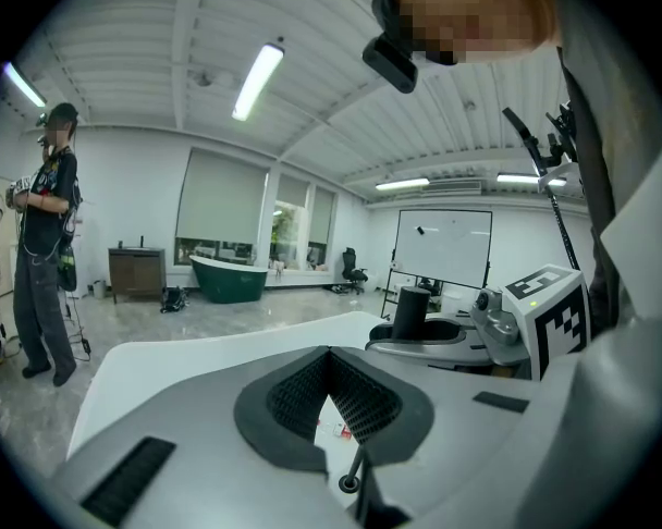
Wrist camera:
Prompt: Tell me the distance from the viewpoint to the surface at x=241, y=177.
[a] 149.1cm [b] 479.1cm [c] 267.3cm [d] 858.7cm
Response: [c]

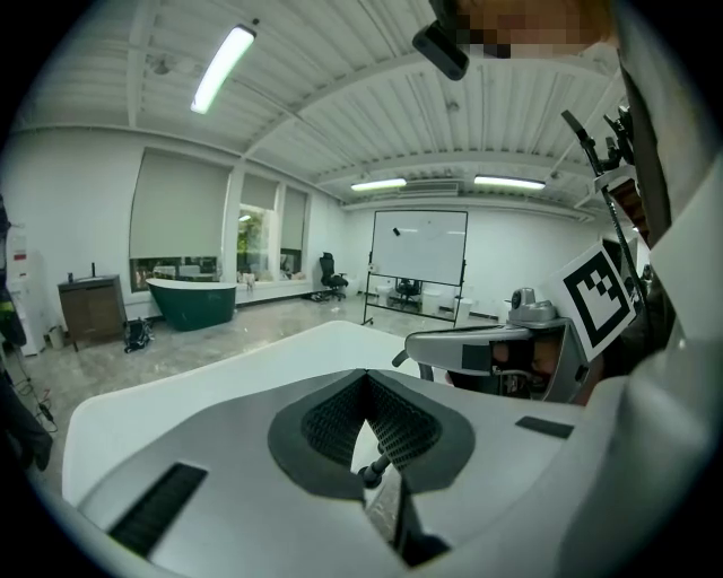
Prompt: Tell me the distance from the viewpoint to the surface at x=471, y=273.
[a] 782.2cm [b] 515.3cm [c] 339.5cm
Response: [c]

